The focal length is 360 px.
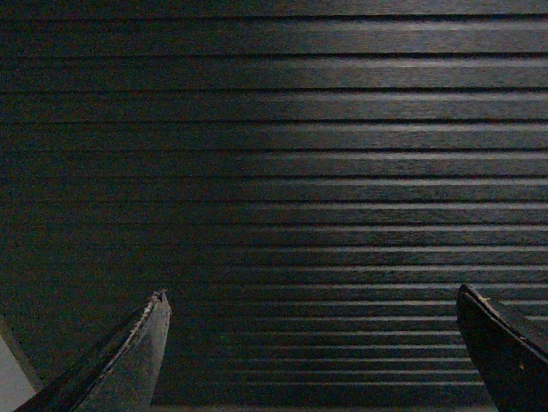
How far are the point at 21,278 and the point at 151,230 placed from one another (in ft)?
0.486

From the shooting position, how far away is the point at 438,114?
26.2 centimetres

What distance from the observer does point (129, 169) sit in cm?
28.8

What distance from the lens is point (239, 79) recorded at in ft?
0.828

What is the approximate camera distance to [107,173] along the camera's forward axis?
290 mm

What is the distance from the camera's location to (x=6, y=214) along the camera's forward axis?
1.016 feet

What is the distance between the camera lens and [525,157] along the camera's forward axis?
0.899 ft

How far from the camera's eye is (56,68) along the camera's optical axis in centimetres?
25.5

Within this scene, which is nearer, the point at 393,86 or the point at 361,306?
the point at 393,86

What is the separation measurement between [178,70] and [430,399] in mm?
462

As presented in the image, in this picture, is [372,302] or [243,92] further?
[372,302]

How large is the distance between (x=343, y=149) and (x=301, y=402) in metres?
0.335

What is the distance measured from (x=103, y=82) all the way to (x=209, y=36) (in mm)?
84

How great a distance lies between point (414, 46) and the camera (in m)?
0.237

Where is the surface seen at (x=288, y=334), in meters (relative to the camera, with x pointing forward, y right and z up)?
(0.372, 0.015, -0.135)

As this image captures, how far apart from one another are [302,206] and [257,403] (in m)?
0.293

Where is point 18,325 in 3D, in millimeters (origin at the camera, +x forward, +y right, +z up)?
(373, -268, -125)

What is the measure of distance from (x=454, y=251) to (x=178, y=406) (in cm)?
36.9

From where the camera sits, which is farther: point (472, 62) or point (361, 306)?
point (361, 306)

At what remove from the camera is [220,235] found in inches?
12.46

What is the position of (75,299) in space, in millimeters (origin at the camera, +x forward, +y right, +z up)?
(355, -197, -93)
